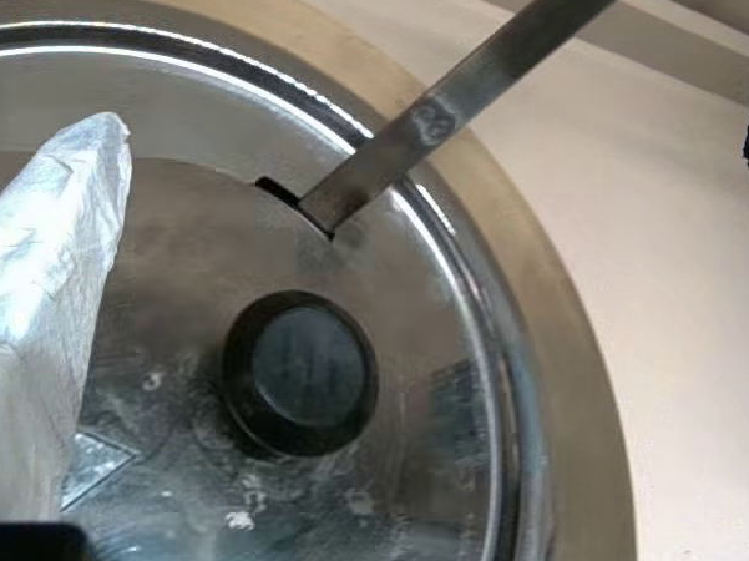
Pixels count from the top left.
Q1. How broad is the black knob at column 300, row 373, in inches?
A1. 1.7 inches

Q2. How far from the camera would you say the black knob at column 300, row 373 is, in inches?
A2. 8.1 inches

